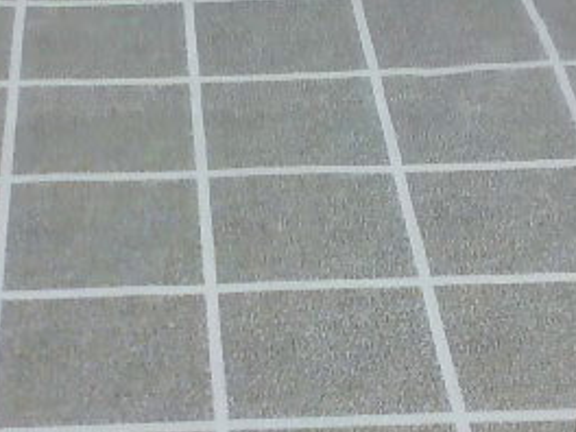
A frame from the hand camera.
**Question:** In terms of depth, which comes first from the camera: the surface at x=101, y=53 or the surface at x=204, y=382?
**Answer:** the surface at x=204, y=382

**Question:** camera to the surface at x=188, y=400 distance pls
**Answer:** roughly 27.3cm

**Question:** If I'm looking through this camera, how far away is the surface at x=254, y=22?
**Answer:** roughly 37.4cm

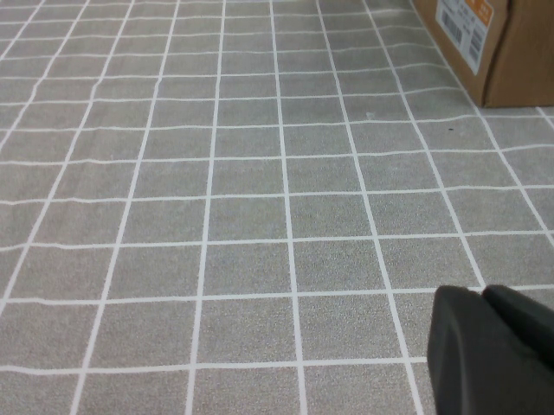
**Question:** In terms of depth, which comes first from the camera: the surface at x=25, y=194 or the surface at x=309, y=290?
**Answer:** the surface at x=309, y=290

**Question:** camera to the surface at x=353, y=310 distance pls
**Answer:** roughly 26.1cm

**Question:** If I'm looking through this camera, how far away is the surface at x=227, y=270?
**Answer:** roughly 28.2cm

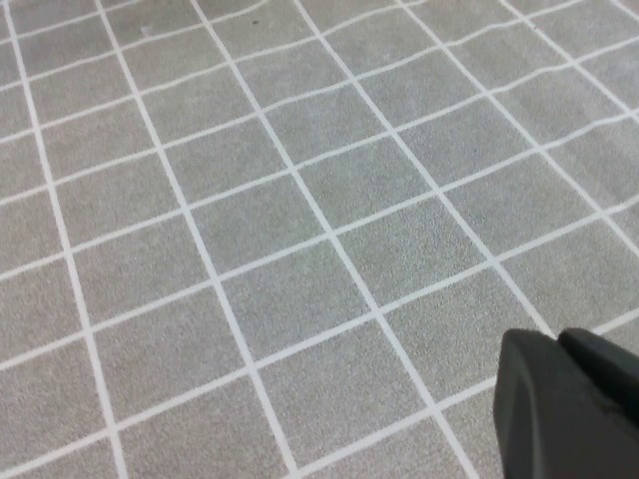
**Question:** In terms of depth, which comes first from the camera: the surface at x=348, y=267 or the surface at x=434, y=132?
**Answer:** the surface at x=348, y=267

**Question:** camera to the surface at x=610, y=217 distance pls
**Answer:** roughly 23.2cm

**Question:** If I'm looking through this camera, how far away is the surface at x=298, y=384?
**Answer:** roughly 20.3cm

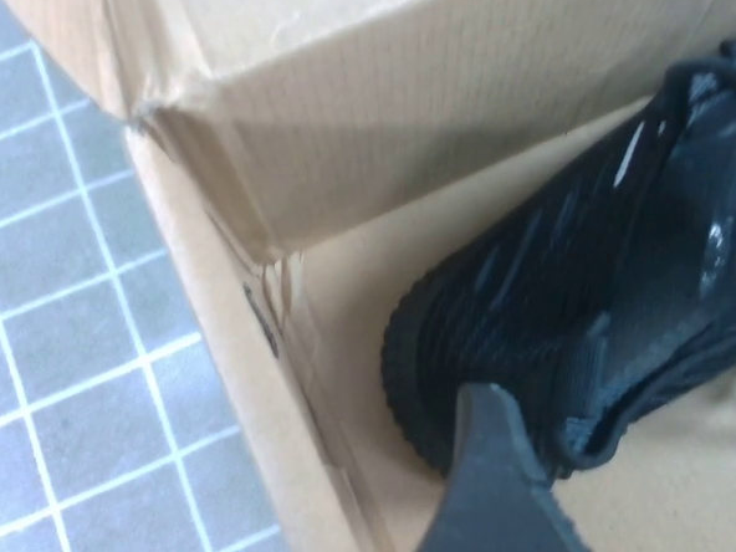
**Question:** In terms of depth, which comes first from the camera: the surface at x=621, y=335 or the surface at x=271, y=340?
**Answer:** the surface at x=621, y=335

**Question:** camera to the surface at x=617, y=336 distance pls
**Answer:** roughly 20.7cm

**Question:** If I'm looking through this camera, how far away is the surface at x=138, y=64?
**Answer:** roughly 19.2cm

